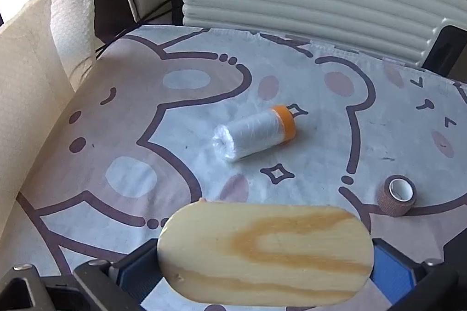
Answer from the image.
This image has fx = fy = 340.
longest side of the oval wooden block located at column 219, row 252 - 0.085 m
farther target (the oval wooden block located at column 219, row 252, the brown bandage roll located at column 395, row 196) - the brown bandage roll
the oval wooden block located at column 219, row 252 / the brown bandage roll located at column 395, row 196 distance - 0.275 m
